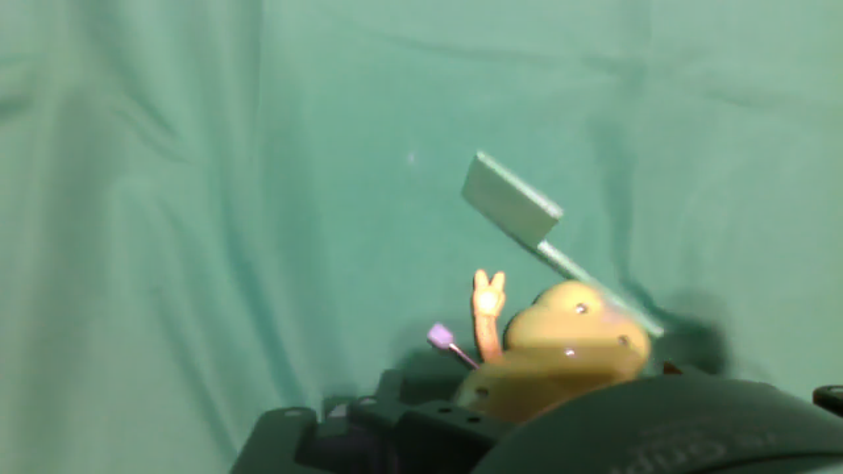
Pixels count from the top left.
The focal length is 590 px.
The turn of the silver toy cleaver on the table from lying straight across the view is 40 degrees.
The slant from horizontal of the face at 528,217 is 47 degrees.
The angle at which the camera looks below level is 87 degrees.
